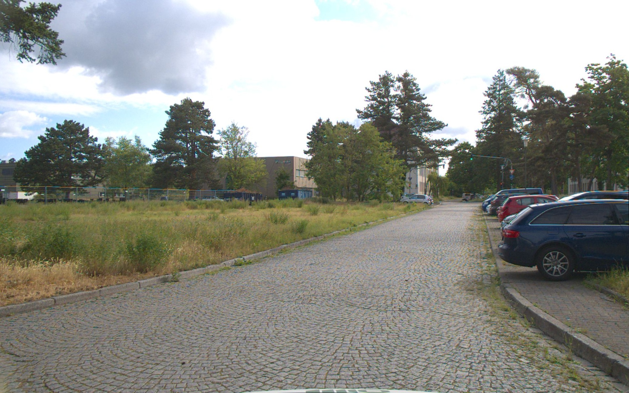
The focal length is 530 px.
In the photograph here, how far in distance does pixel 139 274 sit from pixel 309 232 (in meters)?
9.67

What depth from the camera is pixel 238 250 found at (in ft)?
45.7

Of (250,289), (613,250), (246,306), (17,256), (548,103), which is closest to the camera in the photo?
(246,306)

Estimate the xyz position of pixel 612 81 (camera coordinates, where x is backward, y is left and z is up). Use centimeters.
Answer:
(-6963, -3848, 1409)

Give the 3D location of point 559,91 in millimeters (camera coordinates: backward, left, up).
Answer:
(-63167, -28676, 11537)

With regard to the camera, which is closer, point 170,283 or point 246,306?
point 246,306

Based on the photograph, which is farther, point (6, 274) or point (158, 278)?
point (158, 278)

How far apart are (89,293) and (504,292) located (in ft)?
22.2

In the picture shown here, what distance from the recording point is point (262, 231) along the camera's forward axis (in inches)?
705

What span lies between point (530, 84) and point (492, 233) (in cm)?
6339

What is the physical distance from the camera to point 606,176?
74.9 meters

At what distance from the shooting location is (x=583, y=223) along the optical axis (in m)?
11.2

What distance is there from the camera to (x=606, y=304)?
24.1 feet

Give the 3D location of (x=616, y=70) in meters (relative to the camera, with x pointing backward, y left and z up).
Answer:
(-69.79, -39.12, 15.40)

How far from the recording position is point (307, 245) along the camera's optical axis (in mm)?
17718

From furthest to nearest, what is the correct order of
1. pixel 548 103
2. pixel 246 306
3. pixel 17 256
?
pixel 548 103 → pixel 17 256 → pixel 246 306

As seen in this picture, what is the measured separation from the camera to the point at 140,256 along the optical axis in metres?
10.5

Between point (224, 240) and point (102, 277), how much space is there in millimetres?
4519

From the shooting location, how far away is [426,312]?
279 inches

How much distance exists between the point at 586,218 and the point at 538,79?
7571 cm

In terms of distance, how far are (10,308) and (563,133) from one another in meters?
65.3

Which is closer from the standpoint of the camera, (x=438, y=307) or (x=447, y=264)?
(x=438, y=307)

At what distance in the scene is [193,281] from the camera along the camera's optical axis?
33.2ft
